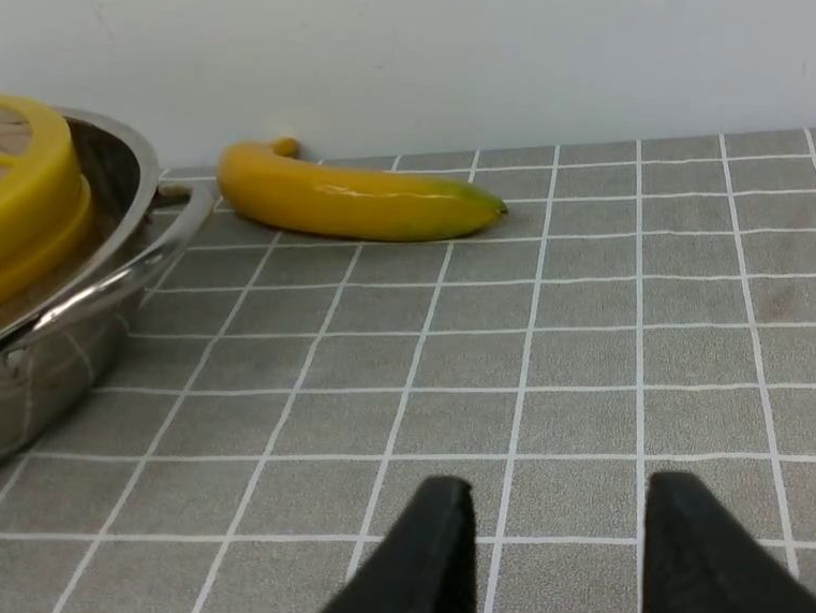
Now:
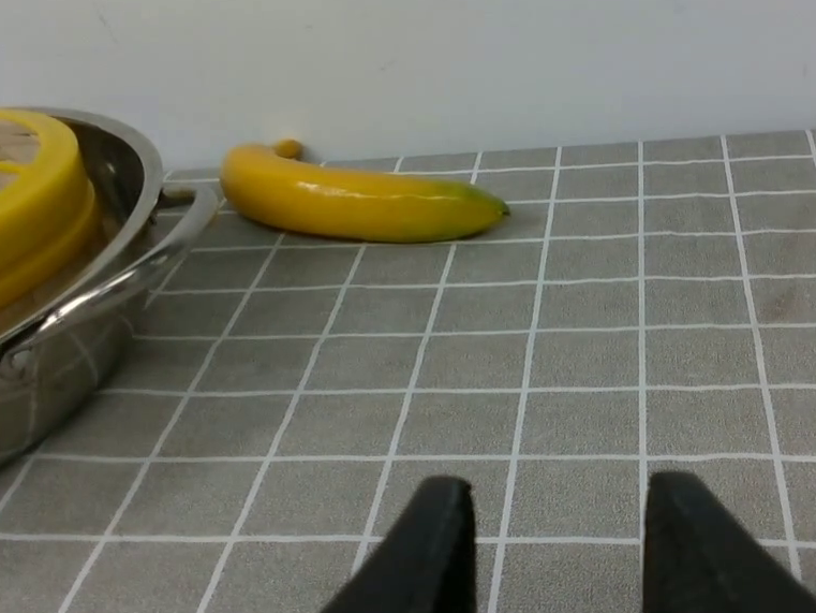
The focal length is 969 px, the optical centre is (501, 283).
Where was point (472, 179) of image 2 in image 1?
[469, 178]
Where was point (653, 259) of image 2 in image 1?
[651, 258]
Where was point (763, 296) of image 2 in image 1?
[762, 296]
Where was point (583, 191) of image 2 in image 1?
[581, 190]
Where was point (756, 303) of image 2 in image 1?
[754, 302]
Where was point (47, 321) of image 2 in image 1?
[42, 320]
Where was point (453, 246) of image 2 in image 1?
[450, 245]
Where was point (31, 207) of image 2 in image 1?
[26, 205]
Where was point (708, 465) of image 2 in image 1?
[705, 465]
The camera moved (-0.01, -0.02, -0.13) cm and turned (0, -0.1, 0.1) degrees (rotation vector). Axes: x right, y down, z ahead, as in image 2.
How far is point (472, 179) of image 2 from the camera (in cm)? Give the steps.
Same point in image 1: (469, 178)
Lens distortion: small
Without the rotation = (469, 178) rotated by (0, 0.1, -0.1) degrees = (471, 178)
Disparity in x = 471 - 472 = -1 px, too small to triangulate
Depth by eye: about 51.5 cm
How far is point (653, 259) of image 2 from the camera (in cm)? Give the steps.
Same point in image 1: (651, 258)
Lens distortion: small
Without the rotation = (651, 258) rotated by (0, 0.1, -0.1) degrees = (653, 258)
Disparity in y = 258 - 259 = -1 px, too small to triangulate
Depth by eye: about 43.1 cm
